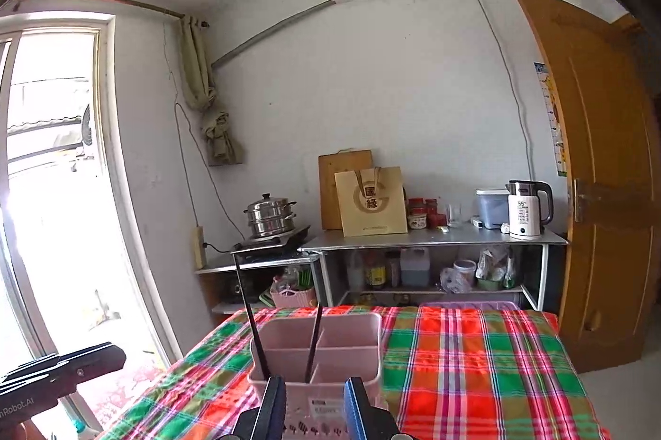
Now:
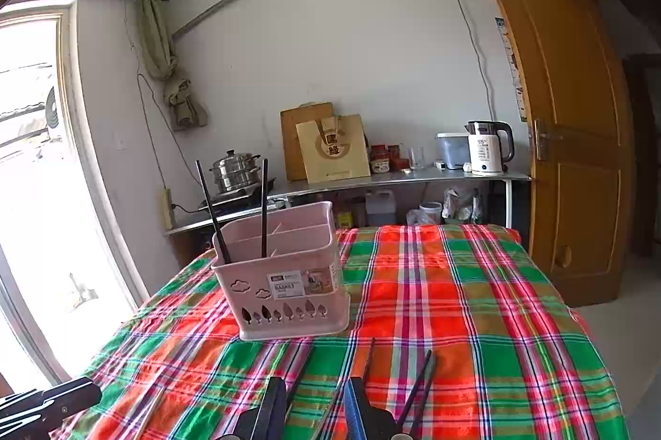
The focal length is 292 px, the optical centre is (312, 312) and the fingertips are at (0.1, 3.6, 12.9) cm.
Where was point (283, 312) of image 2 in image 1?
[320, 429]
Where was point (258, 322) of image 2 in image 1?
[294, 433]
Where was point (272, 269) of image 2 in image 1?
[314, 394]
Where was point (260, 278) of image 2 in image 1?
[300, 400]
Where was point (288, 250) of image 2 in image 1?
[332, 372]
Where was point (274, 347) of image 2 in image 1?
out of view
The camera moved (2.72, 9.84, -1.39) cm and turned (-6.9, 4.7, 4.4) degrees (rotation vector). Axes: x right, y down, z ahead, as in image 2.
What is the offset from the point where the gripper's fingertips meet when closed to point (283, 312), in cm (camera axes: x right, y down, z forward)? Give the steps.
Same point in image 1: (320, 429)
Lens distortion: too large to triangulate
Estimated depth ≈ 35.2 cm
Right of the camera = (x − centre x) × depth / focal length = (283 − 312) × 35.2 / 292 = -3.5 cm
Down from the camera = (y − centre y) × depth / focal length = (312 − 312) × 35.2 / 292 = 0.0 cm
From the fingertips = (right, down, depth) − fingertips = (-3.5, 0.0, 35.2) − (0.1, 3.6, 12.9) = (-3.6, -3.6, 22.3) cm
Between the fingers? no
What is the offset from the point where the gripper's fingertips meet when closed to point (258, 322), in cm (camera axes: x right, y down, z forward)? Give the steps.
Same point in image 1: (294, 433)
Lens distortion: too large to triangulate
Estimated depth ≈ 36.9 cm
Right of the camera = (x − centre x) × depth / focal length = (258 − 312) × 36.9 / 292 = -6.8 cm
Down from the camera = (y − centre y) × depth / focal length = (322 − 312) × 36.9 / 292 = 1.3 cm
From the fingertips = (right, down, depth) − fingertips = (-6.8, 1.3, 36.9) − (0.1, 3.6, 12.9) = (-6.9, -2.3, 24.0) cm
Between the fingers? no
